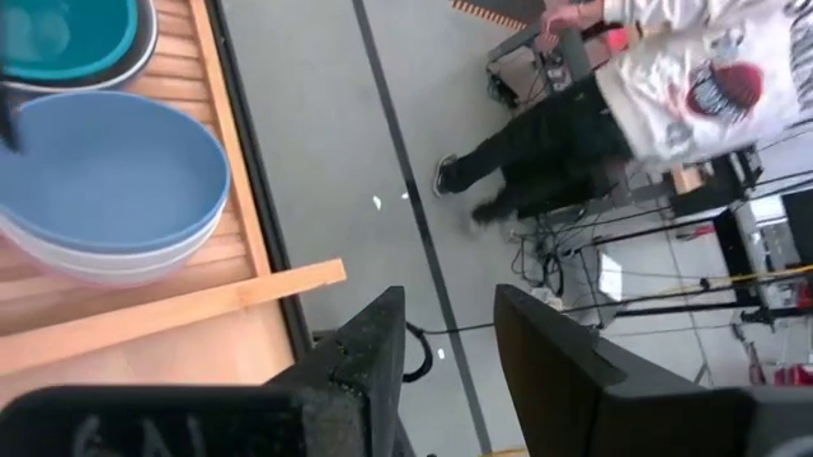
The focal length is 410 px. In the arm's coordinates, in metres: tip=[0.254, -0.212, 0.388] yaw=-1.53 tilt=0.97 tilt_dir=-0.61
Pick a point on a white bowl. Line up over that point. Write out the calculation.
White bowl: at (48, 253)
Where the gripper would land: (143, 358)
Offset right in the picture ≈ -0.089 m
Offset up in the picture ≈ 0.059 m
Picture right, in the arm's axes = (cos(yaw), sin(yaw)) = (cos(-1.53), sin(-1.53)) = (0.041, -0.999)
Picture up, in the arm's axes = (-sin(yaw), cos(yaw)) = (0.999, 0.041)
Move = offset right × picture right + offset up × picture up = -0.089 × (0.041, -0.999) + 0.059 × (0.999, 0.041) = (0.055, 0.091) m
Target = tip + move = (0.254, -0.212) + (0.055, 0.091) = (0.309, -0.121) m
Length of the move = √(0.055² + 0.091²) = 0.106 m
Lined up to begin with (within 0.02 m)? 0.106 ≥ 0.02, so no
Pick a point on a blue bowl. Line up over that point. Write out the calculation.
Blue bowl: at (114, 183)
Where the gripper would land: (143, 358)
Offset right in the picture ≈ -0.063 m
Offset up in the picture ≈ 0.131 m
Picture right, in the arm's axes = (cos(yaw), sin(yaw)) = (cos(-1.53), sin(-1.53)) = (0.041, -0.999)
Picture up, in the arm's axes = (-sin(yaw), cos(yaw)) = (0.999, 0.041)
Move = offset right × picture right + offset up × picture up = -0.063 × (0.041, -0.999) + 0.131 × (0.999, 0.041) = (0.128, 0.068) m
Target = tip + move = (0.254, -0.212) + (0.128, 0.068) = (0.382, -0.144) m
Length of the move = √(0.128² + 0.068²) = 0.145 m
Lined up to begin with (within 0.02 m)? 0.145 ≥ 0.02, so no
